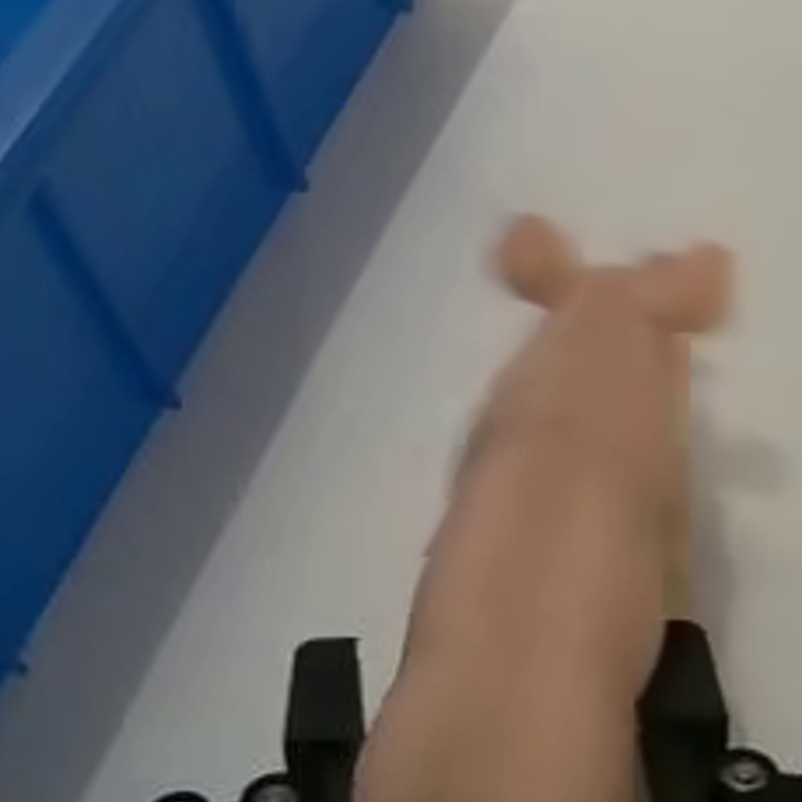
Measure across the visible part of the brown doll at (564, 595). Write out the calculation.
True size: about 2.9 cm
Edge pixels: (426, 571), (667, 614)
Size in pixels = sqrt((667 - 426)^2 + (614 - 571)^2) = 245 px
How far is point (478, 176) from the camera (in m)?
0.244
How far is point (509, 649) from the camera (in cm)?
14.9
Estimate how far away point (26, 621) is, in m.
0.202
